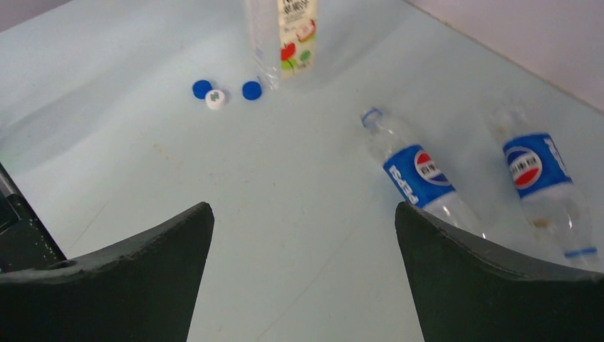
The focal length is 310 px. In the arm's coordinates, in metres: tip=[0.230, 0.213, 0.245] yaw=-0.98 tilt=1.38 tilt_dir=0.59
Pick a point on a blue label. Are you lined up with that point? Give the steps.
Blue label: at (422, 183)
Going straight down, the gripper lands at: (301, 283)
Offset right in the picture ≈ 0.144 m
Offset up in the picture ≈ 0.106 m
Picture right, in the arm's axes = (cos(yaw), sin(yaw)) = (cos(-0.98), sin(-0.98)) = (0.557, -0.830)
Picture up, in the arm's axes = (-sin(yaw), cos(yaw)) = (0.830, 0.557)
Move = offset right · picture right + offset up · picture up = 0.144 · (0.557, -0.830) + 0.106 · (0.830, 0.557) = (0.168, -0.060) m
Target = tip + move = (0.230, 0.213) + (0.168, -0.060) = (0.398, 0.153) m
Distance to move = √(0.168² + (-0.060)²) = 0.178 m
Lined up (within 0.02 m)? 0.178 ≥ 0.02, so no
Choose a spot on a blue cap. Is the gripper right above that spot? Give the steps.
Blue cap: at (252, 89)
Going straight down, the gripper lands at: (301, 283)
Offset right in the picture ≈ -0.079 m
Offset up in the picture ≈ 0.285 m
Picture right, in the arm's axes = (cos(yaw), sin(yaw)) = (cos(-0.98), sin(-0.98)) = (0.557, -0.830)
Picture up, in the arm's axes = (-sin(yaw), cos(yaw)) = (0.830, 0.557)
Move = offset right · picture right + offset up · picture up = -0.079 · (0.557, -0.830) + 0.285 · (0.830, 0.557) = (0.193, 0.224) m
Target = tip + move = (0.230, 0.213) + (0.193, 0.224) = (0.423, 0.437) m
Distance to move = √(0.193² + 0.224²) = 0.296 m
Lined up (within 0.02 m)? 0.296 ≥ 0.02, so no
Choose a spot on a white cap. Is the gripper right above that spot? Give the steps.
White cap: at (214, 96)
Going straight down, the gripper lands at: (301, 283)
Offset right in the picture ≈ -0.134 m
Offset up in the picture ≈ 0.268 m
Picture right, in the arm's axes = (cos(yaw), sin(yaw)) = (cos(-0.98), sin(-0.98)) = (0.557, -0.830)
Picture up, in the arm's axes = (-sin(yaw), cos(yaw)) = (0.830, 0.557)
Move = offset right · picture right + offset up · picture up = -0.134 · (0.557, -0.830) + 0.268 · (0.830, 0.557) = (0.148, 0.260) m
Target = tip + move = (0.230, 0.213) + (0.148, 0.260) = (0.378, 0.473) m
Distance to move = √(0.148² + 0.260²) = 0.299 m
Lined up (within 0.02 m)? 0.299 ≥ 0.02, so no
